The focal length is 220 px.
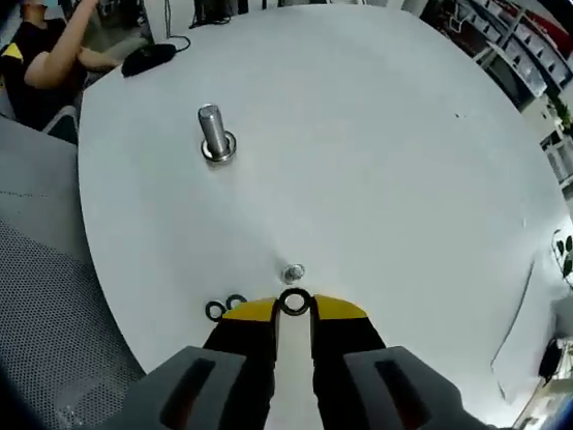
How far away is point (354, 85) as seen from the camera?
0.913 feet

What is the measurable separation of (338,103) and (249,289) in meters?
0.25

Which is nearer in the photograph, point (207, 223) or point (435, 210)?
point (207, 223)

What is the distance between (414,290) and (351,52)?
404 millimetres

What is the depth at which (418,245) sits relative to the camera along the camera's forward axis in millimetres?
210

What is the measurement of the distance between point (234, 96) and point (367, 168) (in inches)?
7.59

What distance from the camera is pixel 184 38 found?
30.7 cm

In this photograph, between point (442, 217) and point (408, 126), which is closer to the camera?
point (442, 217)

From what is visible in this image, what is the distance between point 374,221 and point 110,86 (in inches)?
19.68

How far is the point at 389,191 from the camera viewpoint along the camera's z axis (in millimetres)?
226

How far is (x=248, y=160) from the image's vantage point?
224 millimetres

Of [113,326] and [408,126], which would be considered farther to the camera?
[408,126]

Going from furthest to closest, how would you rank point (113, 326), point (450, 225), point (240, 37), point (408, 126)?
point (240, 37)
point (408, 126)
point (450, 225)
point (113, 326)

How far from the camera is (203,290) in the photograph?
181 mm

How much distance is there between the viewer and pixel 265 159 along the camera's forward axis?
0.23 m

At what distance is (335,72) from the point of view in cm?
28.5

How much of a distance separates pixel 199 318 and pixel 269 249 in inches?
3.71

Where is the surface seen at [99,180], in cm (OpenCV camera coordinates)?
(-24.2, -4.0, 20.3)

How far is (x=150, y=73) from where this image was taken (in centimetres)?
26.8

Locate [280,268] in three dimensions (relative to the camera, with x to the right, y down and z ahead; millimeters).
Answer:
(-5, 49, 193)

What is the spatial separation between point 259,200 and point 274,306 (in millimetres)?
125

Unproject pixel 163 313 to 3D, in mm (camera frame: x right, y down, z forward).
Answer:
(-116, 96, 170)

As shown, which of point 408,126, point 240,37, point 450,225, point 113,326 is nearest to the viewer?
point 113,326
